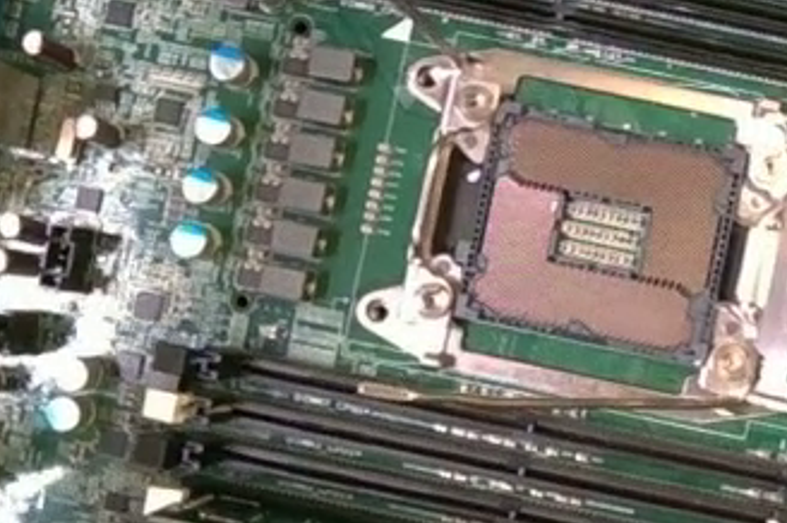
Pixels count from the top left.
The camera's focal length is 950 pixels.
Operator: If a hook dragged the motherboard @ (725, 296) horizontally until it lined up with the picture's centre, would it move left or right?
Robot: left
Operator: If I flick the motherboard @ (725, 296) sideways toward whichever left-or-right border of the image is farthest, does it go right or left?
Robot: left
